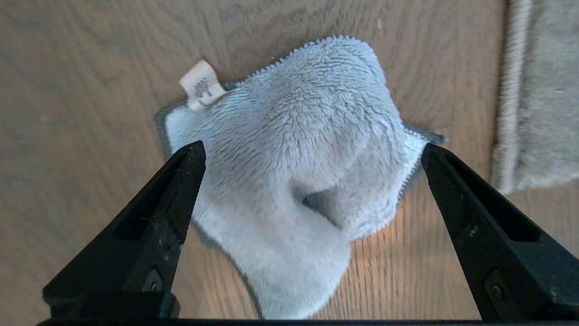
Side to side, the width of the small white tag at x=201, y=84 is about 2 centimeters.
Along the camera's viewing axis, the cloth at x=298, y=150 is 14 centimeters out.
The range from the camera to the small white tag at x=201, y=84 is 16 centimeters.
